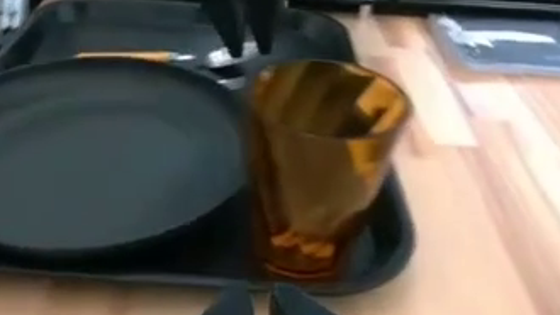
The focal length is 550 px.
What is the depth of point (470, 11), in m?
0.710
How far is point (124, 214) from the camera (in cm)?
37.8
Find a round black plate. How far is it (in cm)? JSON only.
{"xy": [75, 160], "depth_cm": 42.9}
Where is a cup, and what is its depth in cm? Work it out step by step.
Pixel: (331, 109)
Opposite edges: (307, 278), (336, 62)
Apparent span = √((336 - 307)² + (278 - 62)²) = 218 px
Physical span ≈ 13.3 cm
Distance from the camera = focal length × physical span / apparent span = 550 × 13.3 / 218 = 33.6 cm
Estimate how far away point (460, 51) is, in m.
0.616
